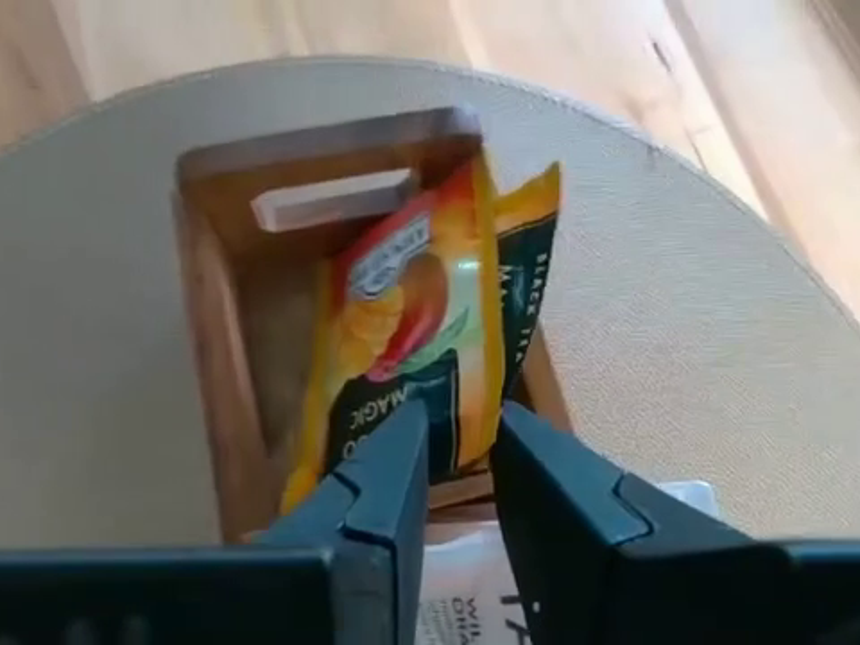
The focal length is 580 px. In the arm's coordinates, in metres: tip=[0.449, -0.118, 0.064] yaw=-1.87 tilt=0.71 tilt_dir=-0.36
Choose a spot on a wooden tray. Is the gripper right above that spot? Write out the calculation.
Wooden tray: at (226, 287)
Spot straight below the gripper: (432, 463)
Gap right in the image ~ -0.053 m
Gap up in the image ~ 0.035 m
Image right, in the arm's axes = (cos(yaw), sin(yaw)) = (cos(-1.87), sin(-1.87)) = (-0.295, -0.956)
Image up, in the arm's axes = (-sin(yaw), cos(yaw)) = (0.956, -0.295)
Move = gap right * image right + gap up * image up = -0.053 * (-0.295, -0.956) + 0.035 * (0.956, -0.295) = (0.049, 0.040) m
Goal = tip + move = (0.449, -0.118) + (0.049, 0.040) = (0.498, -0.078) m
Length of the move = sqrt(0.049**2 + 0.040**2) = 0.063 m
Lined up (within 0.02 m)? 0.063 >= 0.02, so no
